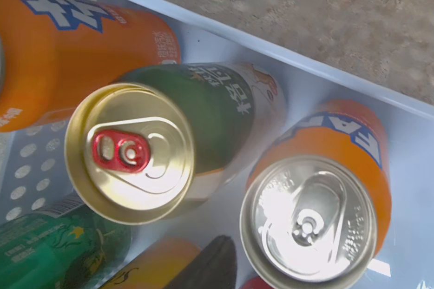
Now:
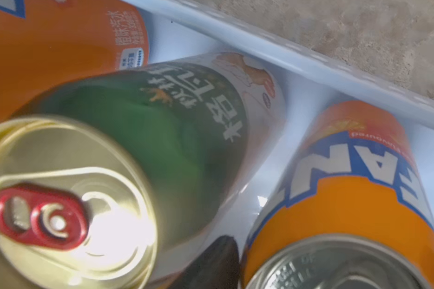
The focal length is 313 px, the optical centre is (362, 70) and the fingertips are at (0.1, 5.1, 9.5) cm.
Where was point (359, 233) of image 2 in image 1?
[322, 154]
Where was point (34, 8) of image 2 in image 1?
[107, 26]
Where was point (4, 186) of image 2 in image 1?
[98, 130]
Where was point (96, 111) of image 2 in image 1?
[159, 81]
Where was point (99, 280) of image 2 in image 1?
[153, 197]
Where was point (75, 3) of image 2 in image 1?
[132, 25]
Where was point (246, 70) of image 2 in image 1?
[255, 73]
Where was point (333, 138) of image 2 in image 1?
[314, 115]
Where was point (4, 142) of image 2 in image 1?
[100, 102]
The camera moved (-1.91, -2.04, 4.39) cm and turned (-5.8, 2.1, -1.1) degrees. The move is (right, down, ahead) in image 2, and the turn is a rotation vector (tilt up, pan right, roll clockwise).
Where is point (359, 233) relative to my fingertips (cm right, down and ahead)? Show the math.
Match in image 1: (322, 154)
Lens distortion: small
With the camera's turn undone = (322, 154) rotated by (5.8, -2.1, 1.1) degrees = (310, 120)
Disparity in y = 120 - 233 = -113 px
Pixels from centre = 120 - 70 = 50 px
Depth = (focal length · move down - pixels from centre · move ahead) / disparity = (313 · (-2.04) - 50 · 4.39) / (-113) = (-638.52 - 219.5) / (-113) = -858.02 / (-113) = 7.6 cm
Right of the camera ≈ -0.1 cm
Down from the camera ≈ 3.7 cm
From the fingertips = (right, down, depth) - fingertips = (-0.1, 3.7, 7.6) - (0.1, 5.1, 9.5) = (-0.2, -1.4, -1.9) cm
Would the fingertips close on that exact spot? no
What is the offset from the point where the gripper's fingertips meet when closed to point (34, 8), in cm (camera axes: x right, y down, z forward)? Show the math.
Match in image 1: (107, 26)
Lens distortion: small
With the camera's turn undone = (107, 26) rotated by (5.8, -2.1, 1.1) degrees = (83, -14)
Disparity in x = 83 - 34 = 49 px
Pixels from centre = 83 - 362 = -279 px
Depth = (focal length · move right - pixels from centre · move ahead) / disparity = (313 · (-1.91) - (-279) · 4.39) / 49 = (-597.83 - (-1224.81)) / 49 = 626.98 / 49 = 12.8 cm
Right of the camera = (x - centre x) · depth / focal length = (34 - 362) · 12.8 / 313 = -13.4 cm
Down from the camera = (y - centre y) · depth / focal length = (8 - 70) · 12.8 / 313 = -2.5 cm
From the fingertips = (right, down, depth) - fingertips = (-13.4, -2.5, 12.8) - (0.1, 5.1, 9.5) = (-13.5, -7.6, 3.3) cm
Would the fingertips close on that exact spot? no
